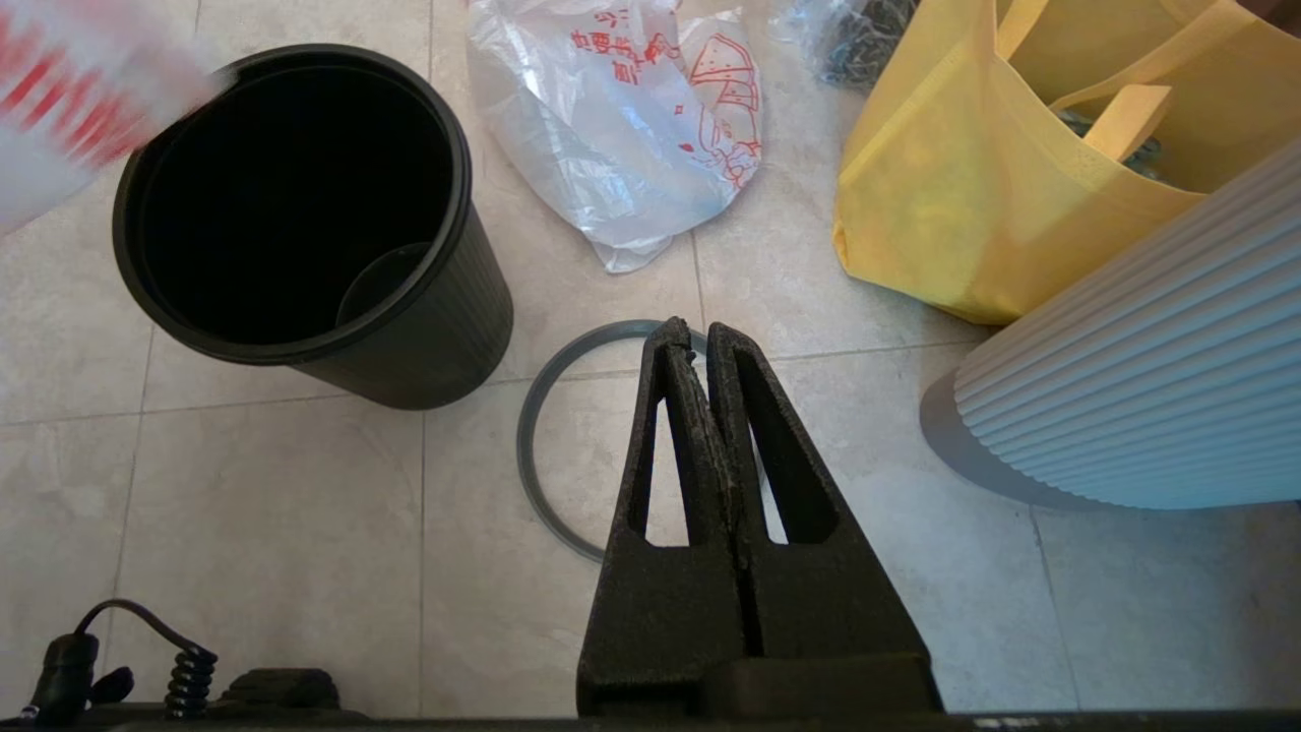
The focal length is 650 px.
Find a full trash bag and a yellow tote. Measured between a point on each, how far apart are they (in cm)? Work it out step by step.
Full trash bag: pixel (630, 131), depth ≈ 60.9 cm
Yellow tote: pixel (977, 194), depth ≈ 52.3 cm
Offset across the image ≈ 29.7 cm
Depth offset = 60.9 - 52.3 = 8.6 cm
Distance = √(offset across the image² + depth offset²) = √(29.7² + 8.6²) = 30.9 cm
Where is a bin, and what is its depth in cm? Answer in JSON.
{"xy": [305, 220], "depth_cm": 59.6}
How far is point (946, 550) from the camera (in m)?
0.624
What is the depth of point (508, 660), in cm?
59.8
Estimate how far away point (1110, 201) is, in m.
0.399
